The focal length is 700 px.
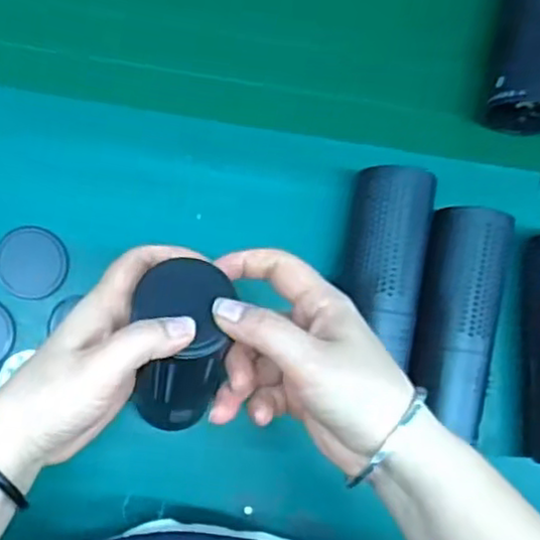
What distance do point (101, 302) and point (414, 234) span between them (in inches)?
9.35

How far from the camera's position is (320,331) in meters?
0.354

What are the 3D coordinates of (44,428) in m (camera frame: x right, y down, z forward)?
(-0.107, 0.075, 0.318)

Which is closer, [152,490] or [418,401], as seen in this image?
[418,401]

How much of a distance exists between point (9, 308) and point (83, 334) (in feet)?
0.599

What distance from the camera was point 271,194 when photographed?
568 millimetres

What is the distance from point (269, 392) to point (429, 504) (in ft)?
0.334

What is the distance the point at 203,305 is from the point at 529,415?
0.961 ft

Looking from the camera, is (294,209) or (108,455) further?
(294,209)

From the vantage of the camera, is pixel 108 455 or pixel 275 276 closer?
pixel 275 276

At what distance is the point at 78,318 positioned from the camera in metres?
0.337

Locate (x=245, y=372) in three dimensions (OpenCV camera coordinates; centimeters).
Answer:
(-1.3, 5.3, 36.1)

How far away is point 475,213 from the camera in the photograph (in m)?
0.512

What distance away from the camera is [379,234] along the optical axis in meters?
0.499

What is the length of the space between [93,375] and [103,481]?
0.654 feet

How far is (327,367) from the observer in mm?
333

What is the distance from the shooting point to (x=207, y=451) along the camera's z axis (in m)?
0.516

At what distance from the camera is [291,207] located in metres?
0.562

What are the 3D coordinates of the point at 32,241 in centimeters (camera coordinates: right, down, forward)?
(-17.3, -2.1, 50.5)

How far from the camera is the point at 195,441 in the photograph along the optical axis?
1.694ft

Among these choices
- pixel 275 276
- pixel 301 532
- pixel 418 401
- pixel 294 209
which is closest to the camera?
pixel 418 401

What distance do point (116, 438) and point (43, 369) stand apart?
0.193m

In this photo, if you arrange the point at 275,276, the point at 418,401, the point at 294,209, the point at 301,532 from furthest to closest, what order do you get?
the point at 294,209, the point at 301,532, the point at 275,276, the point at 418,401
